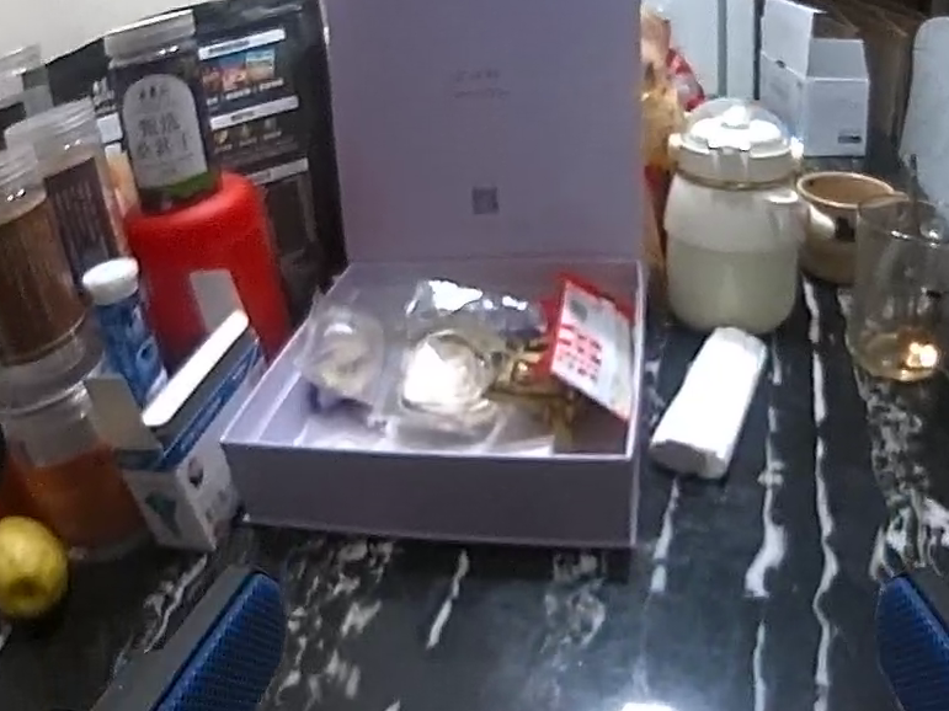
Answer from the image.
Operator: If the arm reached for the image centre instead of the cream jug, which way would it need to shift to reach the cream jug, left or right?
Robot: right
Operator: If the photo were read like a map with north at the top, which of the white roll or the cream jug would be further north?
Robot: the cream jug
